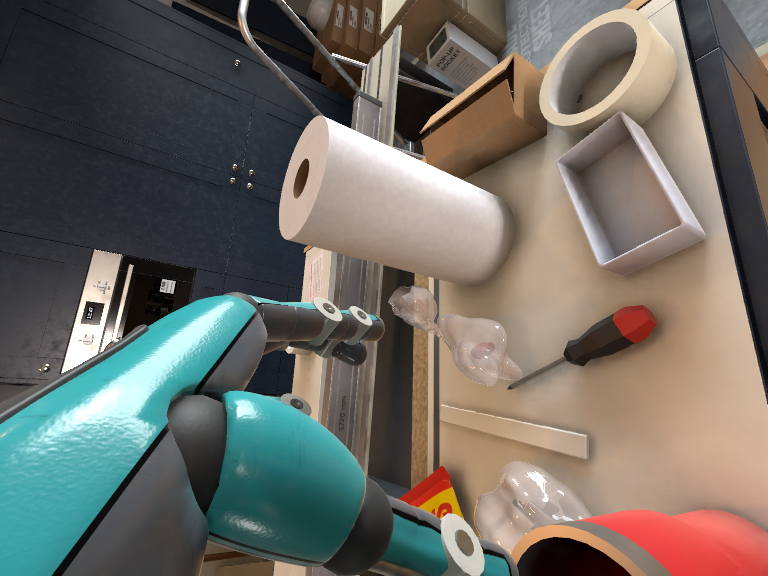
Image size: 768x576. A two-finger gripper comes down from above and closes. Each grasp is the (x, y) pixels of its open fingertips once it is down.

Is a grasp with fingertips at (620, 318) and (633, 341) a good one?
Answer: No

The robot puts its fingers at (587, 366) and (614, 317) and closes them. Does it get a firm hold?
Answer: No

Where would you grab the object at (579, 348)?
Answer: [[587, 310], [615, 378]]

